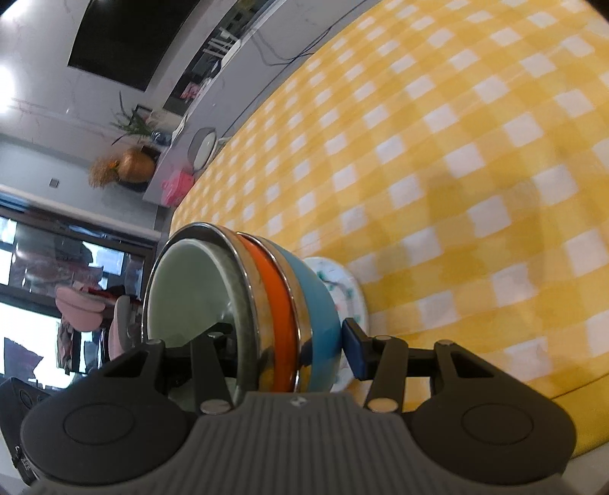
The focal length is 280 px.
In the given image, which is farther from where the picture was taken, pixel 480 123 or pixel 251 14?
pixel 251 14

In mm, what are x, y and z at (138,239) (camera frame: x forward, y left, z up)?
(2454, 1567, 168)

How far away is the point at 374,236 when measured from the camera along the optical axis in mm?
253

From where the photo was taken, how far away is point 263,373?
0.306ft

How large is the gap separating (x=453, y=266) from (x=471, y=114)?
0.451 ft

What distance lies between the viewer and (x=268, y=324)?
0.099 m

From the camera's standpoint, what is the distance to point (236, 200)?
0.482 m

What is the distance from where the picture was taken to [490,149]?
180 millimetres

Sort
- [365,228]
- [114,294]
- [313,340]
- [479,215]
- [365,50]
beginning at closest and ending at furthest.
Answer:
1. [313,340]
2. [479,215]
3. [365,228]
4. [365,50]
5. [114,294]

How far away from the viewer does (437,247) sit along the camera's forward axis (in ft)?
0.672

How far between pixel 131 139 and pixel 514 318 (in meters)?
2.591

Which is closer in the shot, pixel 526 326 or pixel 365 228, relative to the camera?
pixel 526 326

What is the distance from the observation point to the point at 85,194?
206.5 cm

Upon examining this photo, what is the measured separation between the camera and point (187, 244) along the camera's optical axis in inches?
5.01

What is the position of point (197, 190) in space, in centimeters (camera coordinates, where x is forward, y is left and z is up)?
(67.1, 25.7, 16.6)

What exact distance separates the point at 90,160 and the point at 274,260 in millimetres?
2881

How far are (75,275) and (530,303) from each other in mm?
3226
